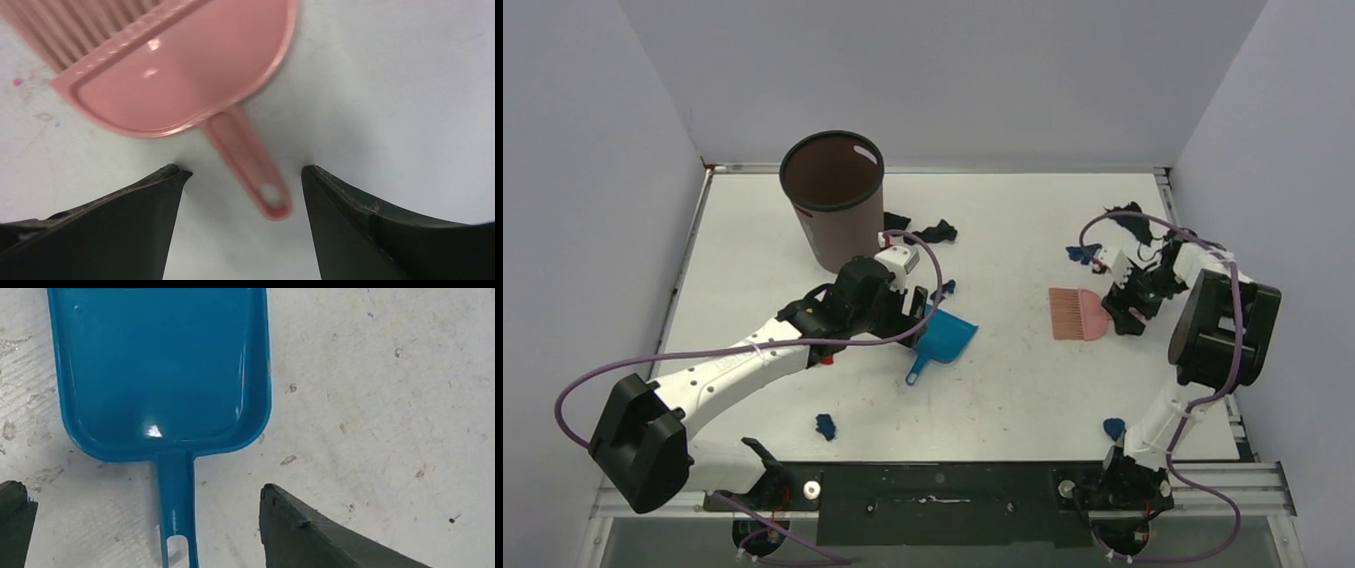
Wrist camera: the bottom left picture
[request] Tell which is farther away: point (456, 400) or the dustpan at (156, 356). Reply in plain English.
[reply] I'd go with point (456, 400).
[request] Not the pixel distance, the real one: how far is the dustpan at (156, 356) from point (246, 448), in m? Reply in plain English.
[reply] It comes to 0.078 metres.
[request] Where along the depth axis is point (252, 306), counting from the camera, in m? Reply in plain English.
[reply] I'd estimate 0.289 metres.
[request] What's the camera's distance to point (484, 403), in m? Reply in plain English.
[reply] 0.358 metres or so.
